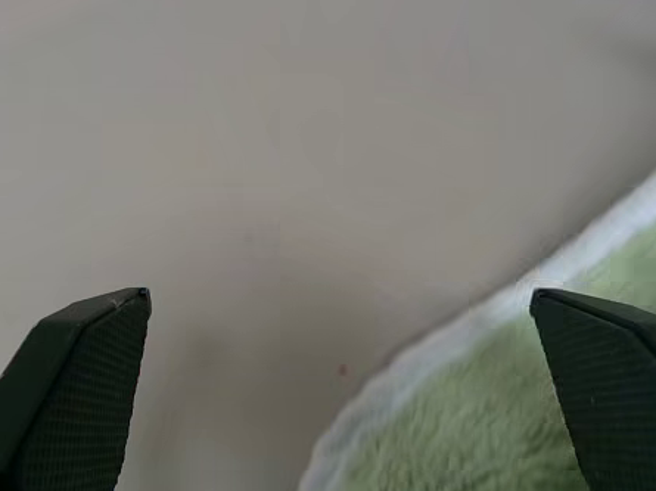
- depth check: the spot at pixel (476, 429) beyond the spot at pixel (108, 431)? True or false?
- true
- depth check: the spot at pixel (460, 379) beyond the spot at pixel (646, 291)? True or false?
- false
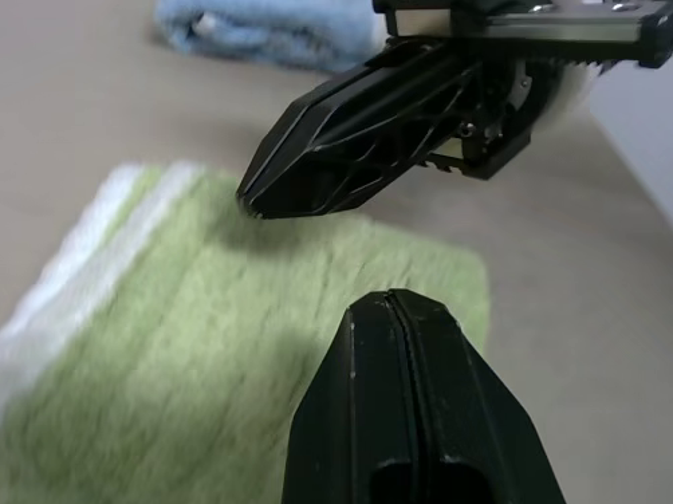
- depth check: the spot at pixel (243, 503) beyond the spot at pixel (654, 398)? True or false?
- false
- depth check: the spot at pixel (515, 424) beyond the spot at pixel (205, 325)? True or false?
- false
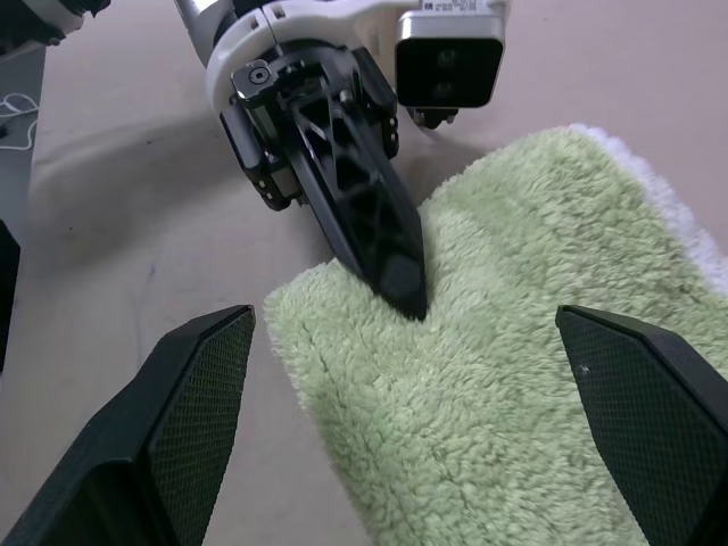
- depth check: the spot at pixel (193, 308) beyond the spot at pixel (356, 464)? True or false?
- true
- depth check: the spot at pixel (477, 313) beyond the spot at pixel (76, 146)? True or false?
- false
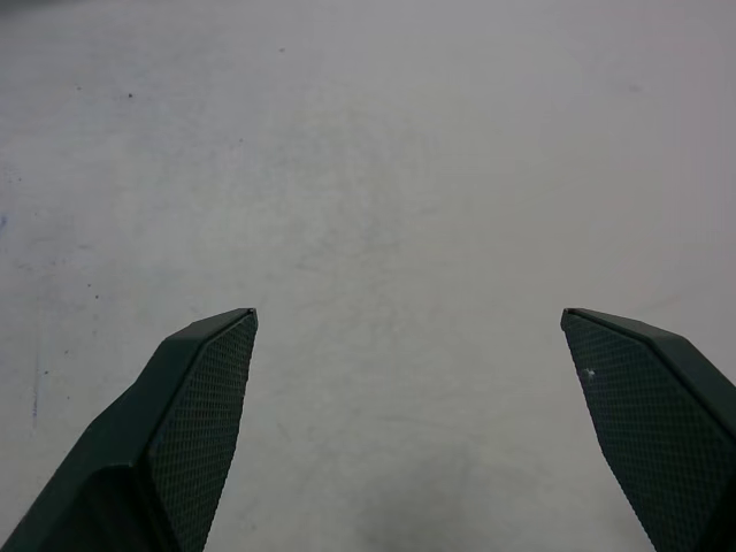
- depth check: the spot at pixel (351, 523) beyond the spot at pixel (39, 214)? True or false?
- false
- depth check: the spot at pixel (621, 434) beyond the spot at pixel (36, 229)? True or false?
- false
